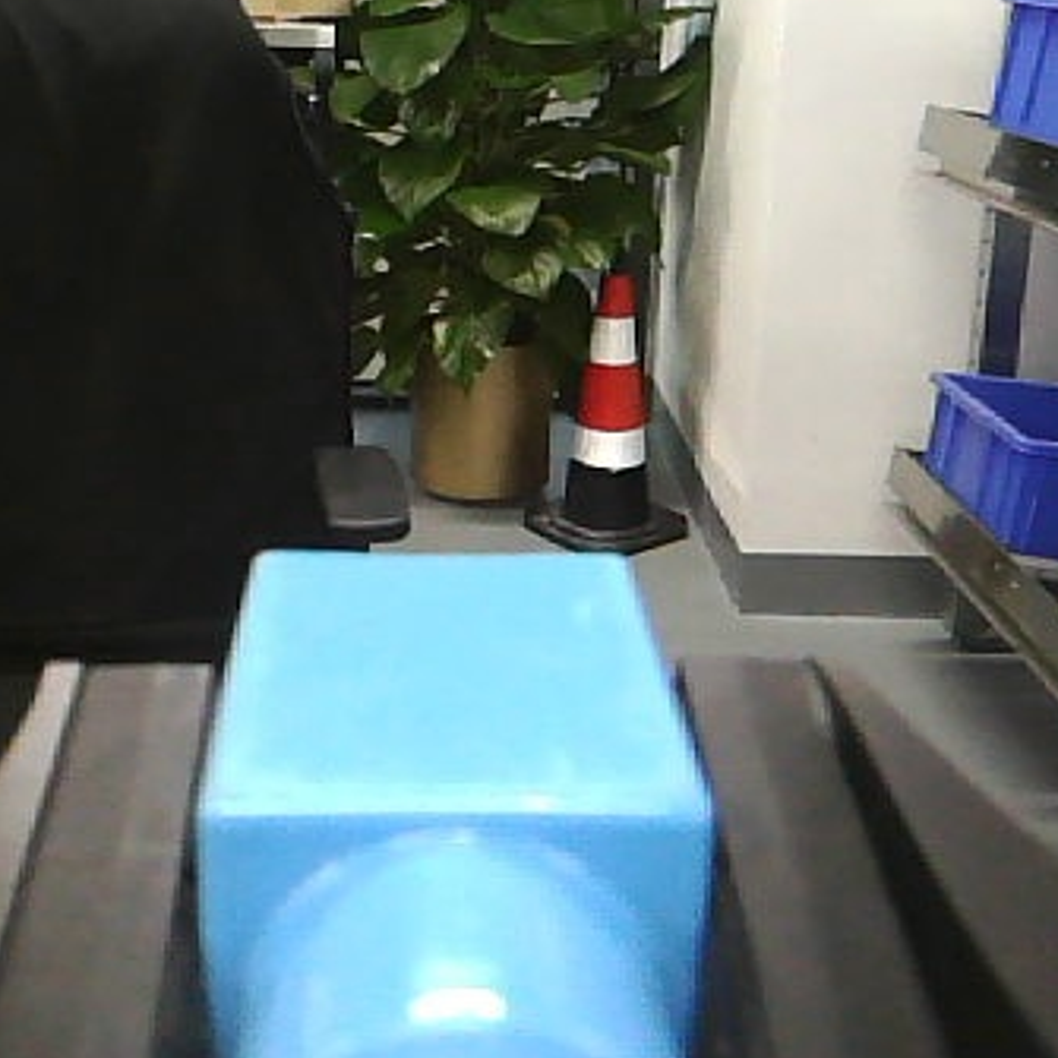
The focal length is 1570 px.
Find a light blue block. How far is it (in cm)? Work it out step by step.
Pixel: (456, 907)
Opposite edges: (197, 857), (715, 857)
Size in pixels = 715 − 197 = 518 px
True size ≈ 2.8 cm
Distance from the camera = focal length × true size ÷ size in pixels = 1570 × 2.8 ÷ 518 = 8.5 cm
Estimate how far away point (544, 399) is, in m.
3.20
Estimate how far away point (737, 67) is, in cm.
280.9
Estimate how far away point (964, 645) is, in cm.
259.4
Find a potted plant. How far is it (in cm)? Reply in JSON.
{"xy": [487, 26], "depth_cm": 291.0}
